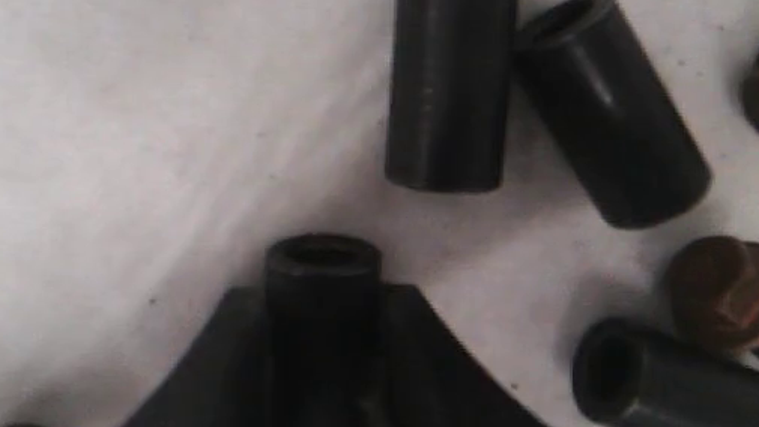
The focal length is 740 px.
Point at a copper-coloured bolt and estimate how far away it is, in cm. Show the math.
Location: (728, 284)
Edges: (728, 236), (728, 354)
Apparent size = 354 - 236 = 118 px
Actual size ≈ 2.0 cm
Distance from the camera = focal length × actual size / apparent size = 740 × 2.0 / 118 = 12.5 cm
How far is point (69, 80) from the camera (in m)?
0.115
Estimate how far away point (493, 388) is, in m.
0.084
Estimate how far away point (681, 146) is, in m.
0.113
